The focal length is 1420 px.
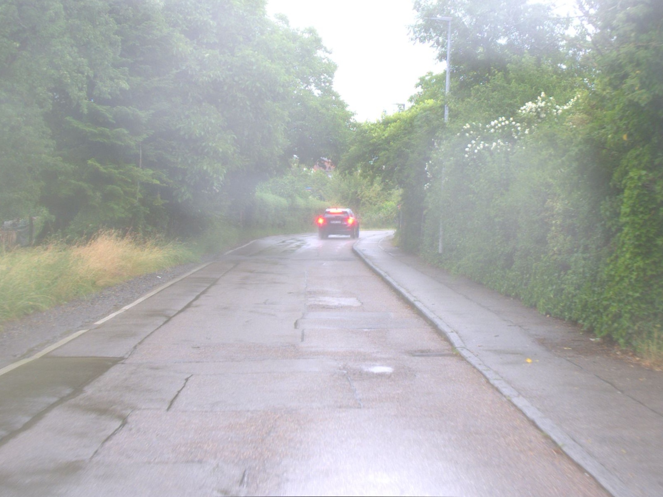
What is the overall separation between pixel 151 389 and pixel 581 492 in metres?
5.49

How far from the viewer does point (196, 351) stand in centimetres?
1628

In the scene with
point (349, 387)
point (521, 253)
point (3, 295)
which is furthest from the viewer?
point (521, 253)

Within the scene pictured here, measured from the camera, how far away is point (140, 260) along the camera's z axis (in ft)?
107

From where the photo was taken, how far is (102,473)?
851 centimetres

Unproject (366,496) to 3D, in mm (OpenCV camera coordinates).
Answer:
(194, 1358, 7820)

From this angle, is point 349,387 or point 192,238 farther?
point 192,238

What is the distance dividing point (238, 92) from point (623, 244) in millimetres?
26423

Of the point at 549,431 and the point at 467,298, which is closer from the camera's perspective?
the point at 549,431

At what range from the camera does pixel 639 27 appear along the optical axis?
1446 centimetres

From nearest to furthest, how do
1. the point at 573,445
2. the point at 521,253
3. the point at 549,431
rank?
the point at 573,445, the point at 549,431, the point at 521,253

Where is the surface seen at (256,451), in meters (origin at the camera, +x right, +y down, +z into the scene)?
(-0.49, 1.32, 9.33)

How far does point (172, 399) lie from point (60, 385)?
143 centimetres

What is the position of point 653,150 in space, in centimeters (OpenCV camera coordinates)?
(340, -103, 1500)

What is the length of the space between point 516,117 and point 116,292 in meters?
8.04

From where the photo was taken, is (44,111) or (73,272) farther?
(44,111)

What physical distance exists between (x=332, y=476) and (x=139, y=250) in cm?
2494

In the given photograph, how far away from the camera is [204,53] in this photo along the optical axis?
4078 centimetres

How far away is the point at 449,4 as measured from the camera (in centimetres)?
3688

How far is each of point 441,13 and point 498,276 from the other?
34.9ft

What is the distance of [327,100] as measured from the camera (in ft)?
195

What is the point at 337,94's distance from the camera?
60.6m

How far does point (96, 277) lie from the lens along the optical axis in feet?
87.1
